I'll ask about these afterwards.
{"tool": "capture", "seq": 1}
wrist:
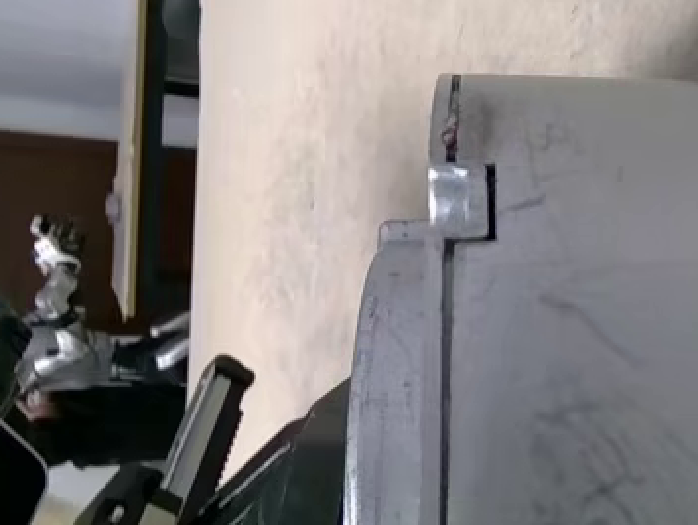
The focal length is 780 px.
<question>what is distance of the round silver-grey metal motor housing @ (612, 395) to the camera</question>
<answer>Approximately 0.059 metres.</answer>
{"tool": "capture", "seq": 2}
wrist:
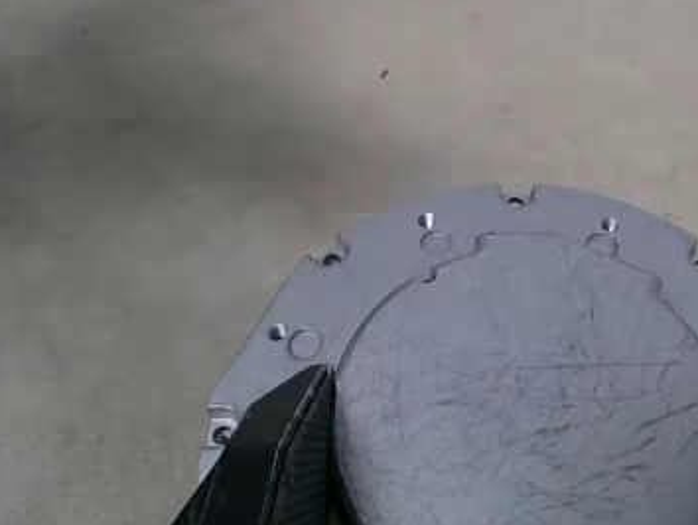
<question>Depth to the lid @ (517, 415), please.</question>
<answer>Approximately 0.095 metres.</answer>
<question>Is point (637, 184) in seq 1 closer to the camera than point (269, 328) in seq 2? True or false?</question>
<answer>True.</answer>
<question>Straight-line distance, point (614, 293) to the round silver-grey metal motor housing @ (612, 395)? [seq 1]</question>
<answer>Approximately 0.008 metres.</answer>
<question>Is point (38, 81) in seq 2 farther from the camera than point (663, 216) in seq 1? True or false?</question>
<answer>True.</answer>
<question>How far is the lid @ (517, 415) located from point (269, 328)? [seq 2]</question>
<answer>Approximately 0.037 metres.</answer>
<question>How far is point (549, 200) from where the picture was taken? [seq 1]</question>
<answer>Approximately 0.067 metres.</answer>
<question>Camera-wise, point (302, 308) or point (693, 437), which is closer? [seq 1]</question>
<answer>Point (693, 437).</answer>
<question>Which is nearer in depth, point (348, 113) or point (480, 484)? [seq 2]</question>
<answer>Point (480, 484).</answer>
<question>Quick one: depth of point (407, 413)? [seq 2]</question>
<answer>Approximately 0.097 metres.</answer>
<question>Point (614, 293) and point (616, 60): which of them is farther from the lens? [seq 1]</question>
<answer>Point (616, 60).</answer>
